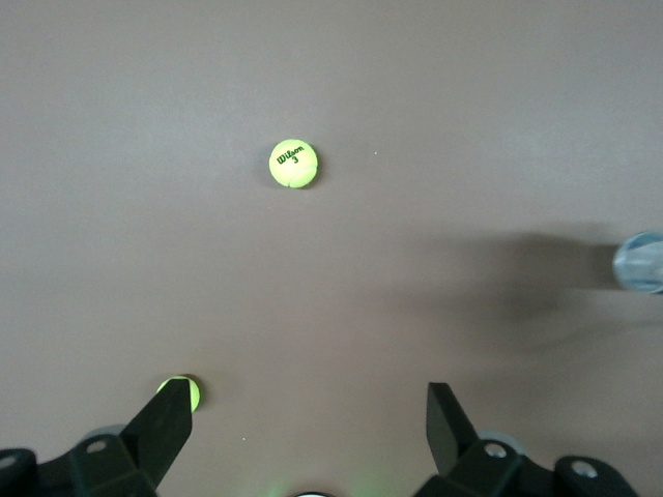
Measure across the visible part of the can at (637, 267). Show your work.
Physical span ≈ 8.4 cm
Endpoints: (637, 234), (637, 291)
Span in the image = 291 - 234 = 57 px
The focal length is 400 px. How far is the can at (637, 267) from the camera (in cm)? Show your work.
Depth = focal length × physical span / span in the image = 400 × 8.4 / 57 = 58.9 cm
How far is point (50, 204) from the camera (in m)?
0.64
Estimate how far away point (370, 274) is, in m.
0.65
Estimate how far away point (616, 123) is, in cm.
59.6
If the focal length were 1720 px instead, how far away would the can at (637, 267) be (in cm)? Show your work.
Depth = focal length × physical span / span in the image = 1720 × 8.4 / 57 = 253.5 cm
